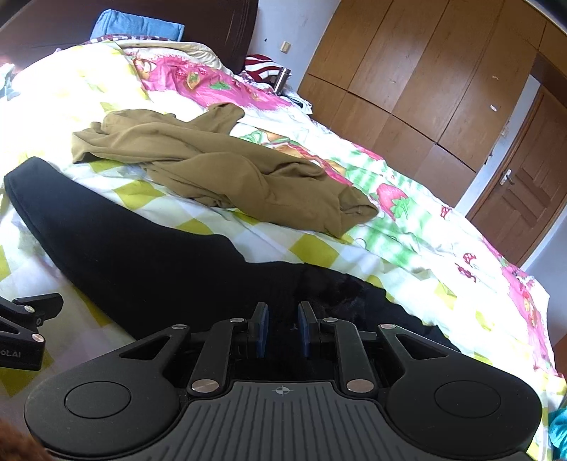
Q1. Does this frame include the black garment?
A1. yes

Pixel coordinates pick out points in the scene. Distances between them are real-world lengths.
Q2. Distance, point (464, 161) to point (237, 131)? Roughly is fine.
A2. approx. 1862 mm

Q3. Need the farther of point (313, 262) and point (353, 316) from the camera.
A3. point (313, 262)

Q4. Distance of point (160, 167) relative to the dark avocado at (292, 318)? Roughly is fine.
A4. I can't tell, because I don't see any dark avocado.

